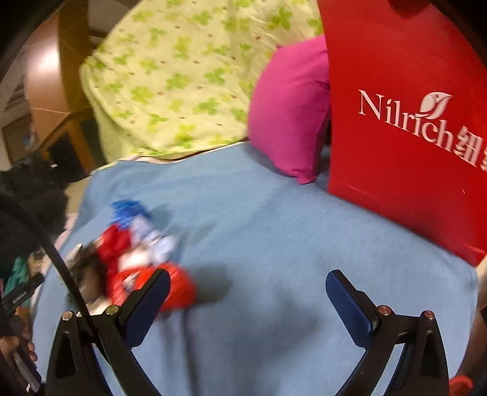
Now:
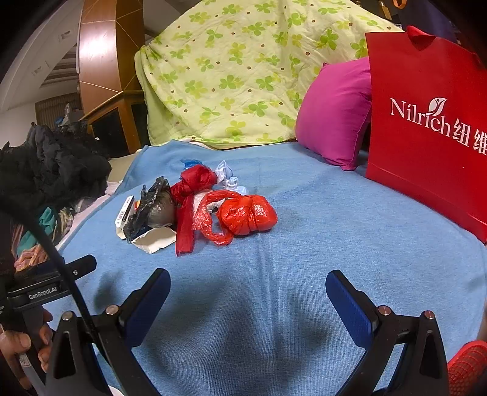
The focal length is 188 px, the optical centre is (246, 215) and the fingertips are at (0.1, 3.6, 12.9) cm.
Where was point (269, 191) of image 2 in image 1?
[201, 235]
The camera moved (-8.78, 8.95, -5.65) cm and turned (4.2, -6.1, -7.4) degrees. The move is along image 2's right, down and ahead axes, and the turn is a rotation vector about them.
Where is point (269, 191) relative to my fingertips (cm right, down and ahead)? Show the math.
In image 1: (201, 235)
Lens distortion: small
With the camera's turn undone = (201, 235) rotated by (-4.2, 6.1, 7.4) degrees = (218, 244)
Shift in y = 244 - 191 = 53 px
Pixels from centre = 244 - 215 = 29 px
Depth = (focal length × move down - pixels from centre × move ahead) / shift = (188 × 8.95 - 29 × (-5.65)) / 53 = (1682.6 - (-163.85)) / 53 = 1846.45 / 53 = 34.8 cm
Right of the camera = (x - centre x) × depth / focal length = (269 - 246) × 34.8 / 188 = 4.3 cm
Down from the camera = (y - centre y) × depth / focal length = (191 - 215) × 34.8 / 188 = -4.4 cm
Offset = (right, down, depth) - fingertips = (4.3, -4.4, 34.8) - (0.1, 3.6, 12.9) = (4.2, -8.0, 21.9) cm
Would closing now pinch that exact spot? no
